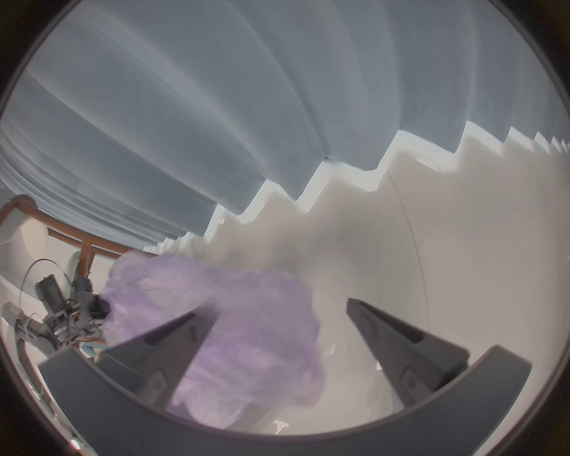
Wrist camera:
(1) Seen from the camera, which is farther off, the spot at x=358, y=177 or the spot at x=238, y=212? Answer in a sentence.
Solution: The more distant is the spot at x=238, y=212.
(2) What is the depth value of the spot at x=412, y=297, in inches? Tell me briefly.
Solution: Estimated at 7.3 inches.
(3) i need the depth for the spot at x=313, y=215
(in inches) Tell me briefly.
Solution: Maybe 13.2 inches.
